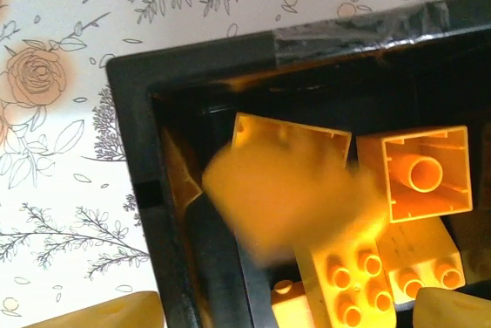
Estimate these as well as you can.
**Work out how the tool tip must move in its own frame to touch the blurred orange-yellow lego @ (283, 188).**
0.1 centimeters left; 1.2 centimeters up; 4.7 centimeters forward

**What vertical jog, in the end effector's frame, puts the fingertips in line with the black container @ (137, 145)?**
4.2 centimeters up

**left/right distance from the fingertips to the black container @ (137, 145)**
3.9 centimeters left

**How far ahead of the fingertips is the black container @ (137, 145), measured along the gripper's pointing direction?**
1.2 centimeters

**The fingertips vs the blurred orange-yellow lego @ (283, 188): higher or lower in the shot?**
lower

